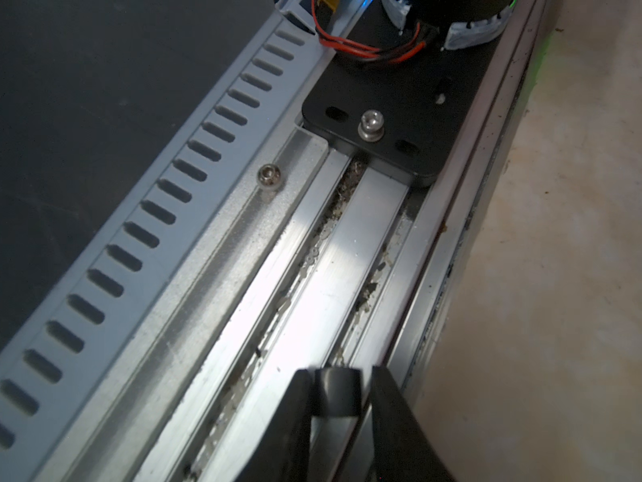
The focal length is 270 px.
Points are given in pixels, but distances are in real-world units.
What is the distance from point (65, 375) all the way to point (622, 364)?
0.210 m

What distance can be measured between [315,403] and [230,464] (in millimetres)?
34

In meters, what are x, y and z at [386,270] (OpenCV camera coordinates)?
(0.028, 0.012, 0.113)

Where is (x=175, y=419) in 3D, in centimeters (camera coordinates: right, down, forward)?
(-5.2, 5.9, 10.0)

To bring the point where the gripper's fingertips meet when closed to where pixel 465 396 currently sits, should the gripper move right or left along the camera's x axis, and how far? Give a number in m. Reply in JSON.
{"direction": "right", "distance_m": 0.046}

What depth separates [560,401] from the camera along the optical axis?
94 mm

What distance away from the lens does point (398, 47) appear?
121mm

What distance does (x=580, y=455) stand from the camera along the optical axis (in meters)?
0.089

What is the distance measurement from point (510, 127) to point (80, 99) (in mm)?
217

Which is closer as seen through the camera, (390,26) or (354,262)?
(354,262)

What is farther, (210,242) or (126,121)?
(126,121)

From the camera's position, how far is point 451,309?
0.106 meters

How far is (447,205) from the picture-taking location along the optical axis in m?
0.117

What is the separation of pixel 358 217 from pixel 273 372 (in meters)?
0.067

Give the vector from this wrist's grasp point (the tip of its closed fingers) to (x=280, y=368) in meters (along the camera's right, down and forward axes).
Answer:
(-0.022, -0.005, 0.008)

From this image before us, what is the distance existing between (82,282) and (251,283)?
0.069 meters

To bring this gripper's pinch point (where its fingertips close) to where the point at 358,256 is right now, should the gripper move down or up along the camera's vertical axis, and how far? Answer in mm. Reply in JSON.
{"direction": "up", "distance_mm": 44}

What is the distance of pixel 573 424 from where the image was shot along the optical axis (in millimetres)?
92

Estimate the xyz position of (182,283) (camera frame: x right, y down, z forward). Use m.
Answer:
(-0.056, 0.016, 0.114)

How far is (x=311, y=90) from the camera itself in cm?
13.6

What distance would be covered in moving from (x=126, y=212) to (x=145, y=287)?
3.5 cm

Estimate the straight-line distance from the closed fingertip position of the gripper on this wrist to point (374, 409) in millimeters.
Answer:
13

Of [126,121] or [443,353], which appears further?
[126,121]

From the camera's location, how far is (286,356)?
0.105 meters

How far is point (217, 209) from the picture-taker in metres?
0.122
